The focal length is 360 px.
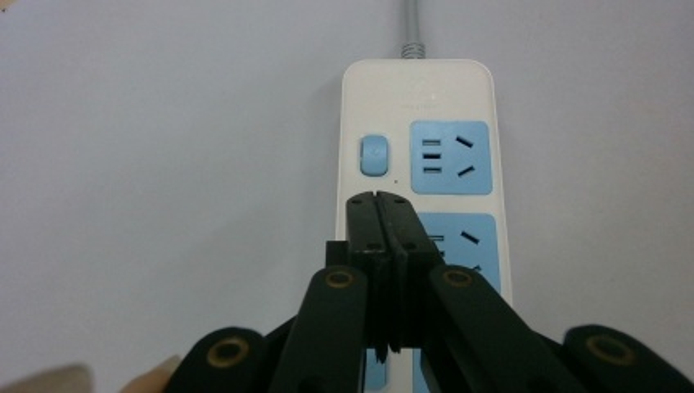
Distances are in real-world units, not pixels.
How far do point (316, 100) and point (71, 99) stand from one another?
147 mm

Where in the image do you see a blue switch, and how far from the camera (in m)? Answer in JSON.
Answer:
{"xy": [374, 154], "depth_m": 0.157}

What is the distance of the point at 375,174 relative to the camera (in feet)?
0.510

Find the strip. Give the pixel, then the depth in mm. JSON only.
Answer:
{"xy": [418, 90], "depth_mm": 165}

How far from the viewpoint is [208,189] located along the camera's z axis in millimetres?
189

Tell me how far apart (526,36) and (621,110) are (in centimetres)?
6.6

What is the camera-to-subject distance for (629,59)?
0.652ft

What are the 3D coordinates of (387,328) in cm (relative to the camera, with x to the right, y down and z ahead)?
(0.9, 2.9, 7.9)

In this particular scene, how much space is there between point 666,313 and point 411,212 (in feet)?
0.494

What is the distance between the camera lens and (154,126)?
0.201 meters

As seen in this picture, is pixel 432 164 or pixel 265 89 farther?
pixel 265 89

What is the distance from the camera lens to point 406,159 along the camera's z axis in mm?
156

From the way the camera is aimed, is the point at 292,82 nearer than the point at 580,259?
No

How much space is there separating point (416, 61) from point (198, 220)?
0.444 ft

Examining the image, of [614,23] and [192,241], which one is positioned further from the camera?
[614,23]

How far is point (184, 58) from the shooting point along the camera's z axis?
8.37 inches

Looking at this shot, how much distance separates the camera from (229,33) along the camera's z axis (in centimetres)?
21.6

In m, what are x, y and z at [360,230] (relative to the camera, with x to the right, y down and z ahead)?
(0.003, 0.008, 0.089)

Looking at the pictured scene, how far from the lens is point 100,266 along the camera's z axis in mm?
180
